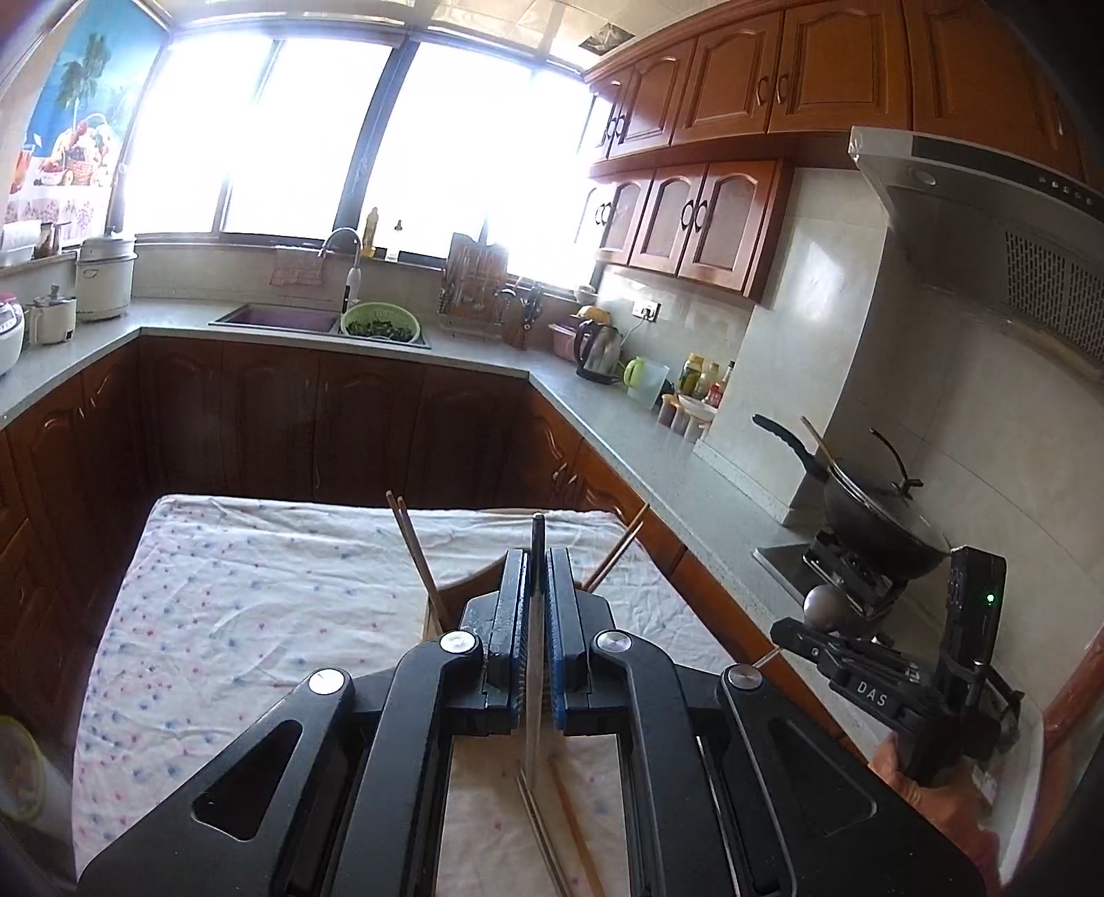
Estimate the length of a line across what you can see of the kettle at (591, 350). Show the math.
Real size ≈ 18.0 cm
Endpoints: (574, 349), (619, 353)
Size in the image = √((619 - 574)² + (353 - 349)²) = 45 px
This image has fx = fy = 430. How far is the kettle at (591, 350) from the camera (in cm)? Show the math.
Distance = focal length · real size / size in the image = 430 · 18.0 / 45 = 172.0 cm
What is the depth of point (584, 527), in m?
0.738
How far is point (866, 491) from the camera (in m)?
0.556
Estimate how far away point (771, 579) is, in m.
0.636
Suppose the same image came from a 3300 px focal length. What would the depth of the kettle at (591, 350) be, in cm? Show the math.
Distance = focal length · real size / size in the image = 3300 · 18.0 / 45 = 1320.0 cm
